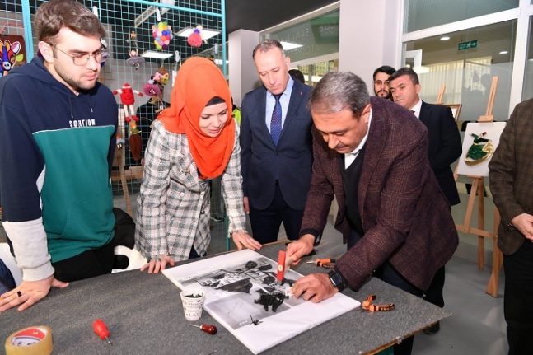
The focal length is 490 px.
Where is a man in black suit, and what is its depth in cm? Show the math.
Pixel: (437, 151)
Edges: (409, 67), (439, 327)
Size in the image = √((439 - 409)² + (327 - 67)²) = 262 px
Physical size ≈ 159.7 cm
Depth = focal length × physical size / size in the image = 490 × 159.7 / 262 = 298.7 cm
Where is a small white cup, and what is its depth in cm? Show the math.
Pixel: (193, 302)
Edges: (192, 287), (193, 319)
Size in the image = √((193 - 192)² + (319 - 287)²) = 32 px
Physical size ≈ 8.8 cm
Depth = focal length × physical size / size in the image = 490 × 8.8 / 32 = 134.8 cm
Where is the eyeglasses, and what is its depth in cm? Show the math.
Pixel: (86, 57)
Edges: (50, 45), (106, 58)
Size in the image = √((106 - 50)² + (58 - 45)²) = 57 px
Physical size ≈ 18.4 cm
Depth = focal length × physical size / size in the image = 490 × 18.4 / 57 = 158.2 cm
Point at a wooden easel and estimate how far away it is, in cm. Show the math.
Pixel: (480, 210)
Edges: (487, 292), (493, 77)
Size in the image = √((493 - 487)² + (292 - 77)²) = 215 px
Physical size ≈ 149.7 cm
Depth = focal length × physical size / size in the image = 490 × 149.7 / 215 = 341.2 cm
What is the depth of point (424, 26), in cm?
426.7
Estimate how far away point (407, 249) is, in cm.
167.4
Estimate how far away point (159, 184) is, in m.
1.796
